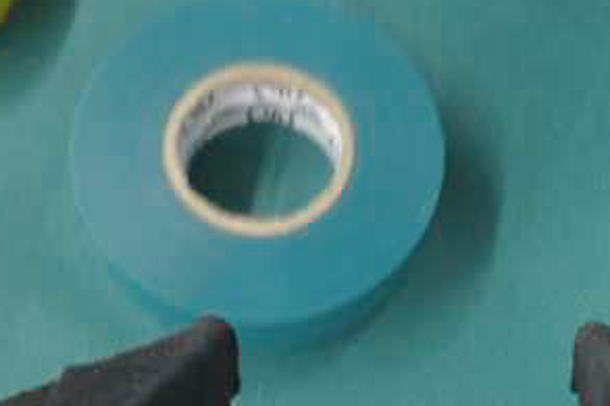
**Question:** Give me the width of the teal tape seen at 240,59, please.
**Answer:** Roughly 7.1 centimetres

**Question:** How far is the teal tape seen at 240,59 from me, looking through this camera?
**Answer:** Roughly 26.7 centimetres

